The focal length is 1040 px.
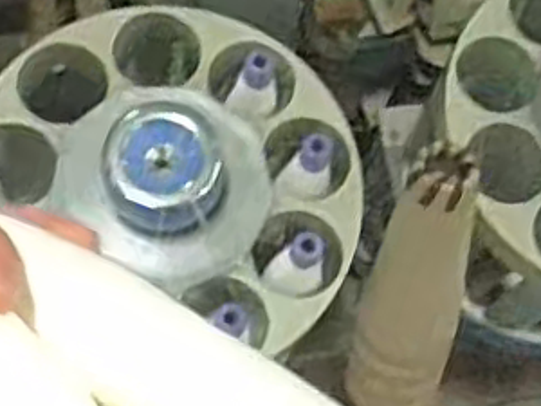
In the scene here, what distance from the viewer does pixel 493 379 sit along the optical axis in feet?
3.852

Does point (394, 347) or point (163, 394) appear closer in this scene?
point (163, 394)

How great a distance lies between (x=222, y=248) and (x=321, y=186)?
0.077 meters

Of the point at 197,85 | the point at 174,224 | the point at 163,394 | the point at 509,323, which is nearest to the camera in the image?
the point at 163,394

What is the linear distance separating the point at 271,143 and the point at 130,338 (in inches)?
14.55

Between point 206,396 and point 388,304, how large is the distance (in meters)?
0.378

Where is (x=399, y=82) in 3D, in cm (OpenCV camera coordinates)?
(12.3, -11.5, 99.3)

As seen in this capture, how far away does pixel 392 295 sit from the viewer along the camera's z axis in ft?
2.213

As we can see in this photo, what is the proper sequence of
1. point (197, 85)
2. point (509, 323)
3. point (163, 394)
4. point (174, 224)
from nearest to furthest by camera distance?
point (163, 394) → point (174, 224) → point (197, 85) → point (509, 323)

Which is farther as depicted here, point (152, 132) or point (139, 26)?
point (139, 26)

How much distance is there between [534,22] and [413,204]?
246 millimetres

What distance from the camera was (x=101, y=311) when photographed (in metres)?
0.319

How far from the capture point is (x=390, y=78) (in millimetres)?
994

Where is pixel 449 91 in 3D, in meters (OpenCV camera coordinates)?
(0.119, -0.074, 0.689)

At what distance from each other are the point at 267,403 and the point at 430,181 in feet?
1.002

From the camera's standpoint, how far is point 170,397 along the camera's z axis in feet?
1.025

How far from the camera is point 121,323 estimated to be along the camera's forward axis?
320mm

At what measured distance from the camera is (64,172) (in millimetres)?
631

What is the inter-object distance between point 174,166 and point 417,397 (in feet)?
0.894

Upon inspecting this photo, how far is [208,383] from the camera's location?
31.9 centimetres

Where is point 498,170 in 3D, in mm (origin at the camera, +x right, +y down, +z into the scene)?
(160, -23, 728)

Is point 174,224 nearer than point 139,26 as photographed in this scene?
Yes

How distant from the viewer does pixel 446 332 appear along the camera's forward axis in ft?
2.319
